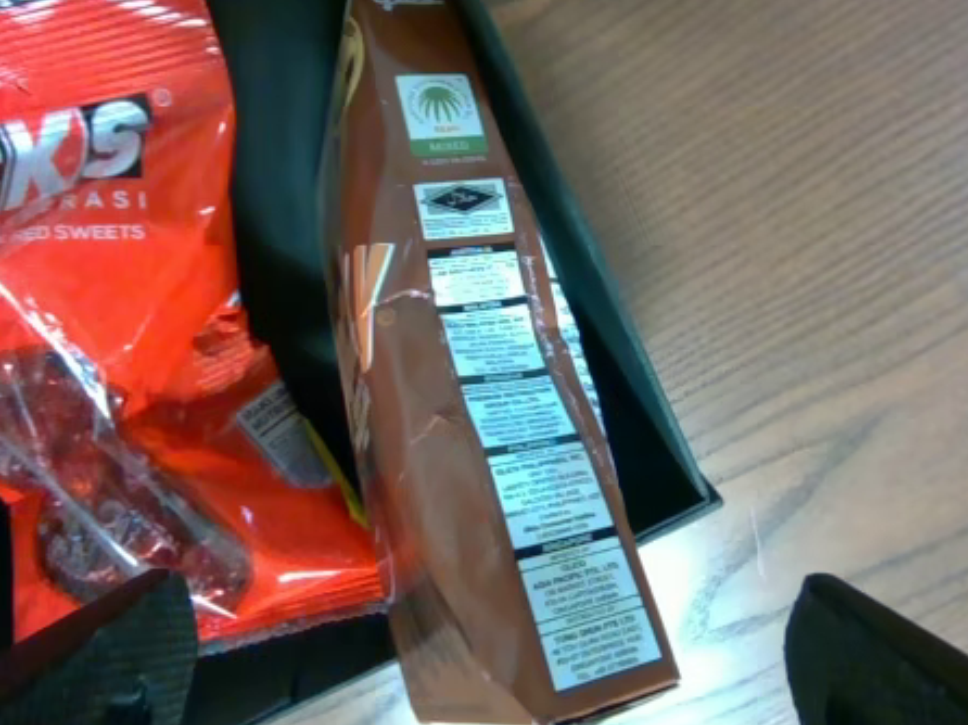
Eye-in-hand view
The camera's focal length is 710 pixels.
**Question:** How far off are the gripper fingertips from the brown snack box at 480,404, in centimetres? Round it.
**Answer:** About 4 centimetres.

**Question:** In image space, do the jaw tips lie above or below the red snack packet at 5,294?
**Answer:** Below.

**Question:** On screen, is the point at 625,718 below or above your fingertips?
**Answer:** Below.

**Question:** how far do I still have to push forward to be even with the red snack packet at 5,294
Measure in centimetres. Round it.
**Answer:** About 6 centimetres.

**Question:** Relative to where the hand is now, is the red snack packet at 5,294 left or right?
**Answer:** Left.

